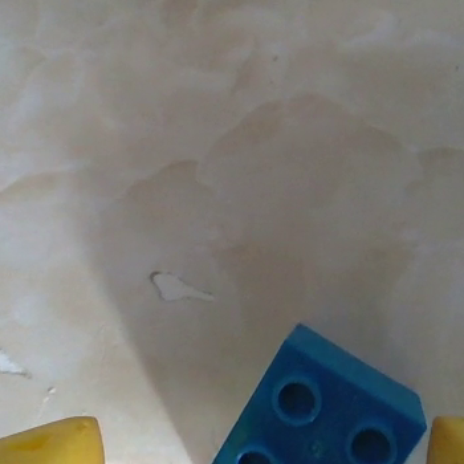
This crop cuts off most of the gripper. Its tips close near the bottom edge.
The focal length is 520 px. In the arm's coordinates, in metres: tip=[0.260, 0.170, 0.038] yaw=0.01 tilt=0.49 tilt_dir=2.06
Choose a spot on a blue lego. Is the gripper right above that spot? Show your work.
Blue lego: pixel (302, 455)
Spot straight below the gripper: (276, 426)
Error right in the image ≈ 0.005 m
Error up in the image ≈ -0.005 m
Image right, in the arm's axes = (cos(yaw), sin(yaw)) = (cos(0.01), sin(0.01)) = (1.000, 0.010)
Image up, in the arm's axes = (-sin(yaw), cos(yaw)) = (-0.010, 1.000)
Move = error right × image right + error up × image up = 0.005 × (1.000, 0.010) + (-0.005) × (-0.010, 1.000) = (0.005, -0.005) m
New position = tip + move = (0.260, 0.170) + (0.005, -0.005) = (0.265, 0.165) m
Distance to move = √(0.005² + (-0.005)²) = 0.007 m
Lined up (within 0.02 m)? 0.007 < 0.02, so yes
